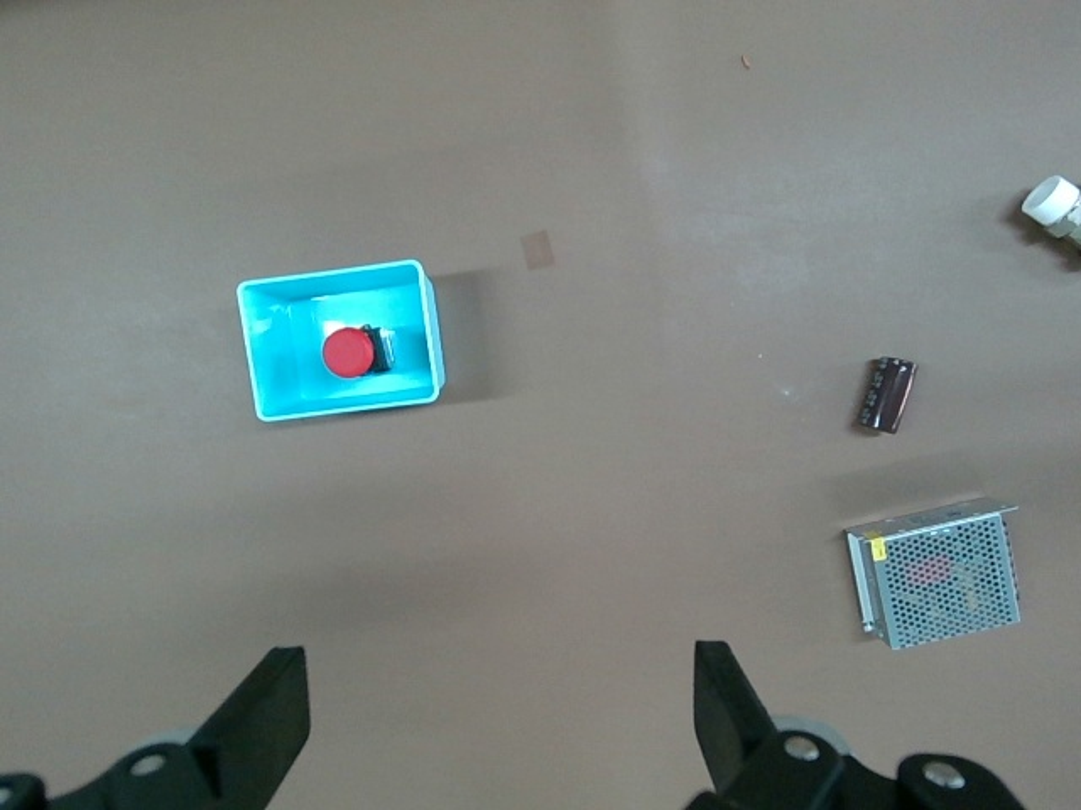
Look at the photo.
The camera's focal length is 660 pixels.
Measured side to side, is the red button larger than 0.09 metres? no
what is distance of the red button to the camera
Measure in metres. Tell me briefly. Around 0.496 metres.
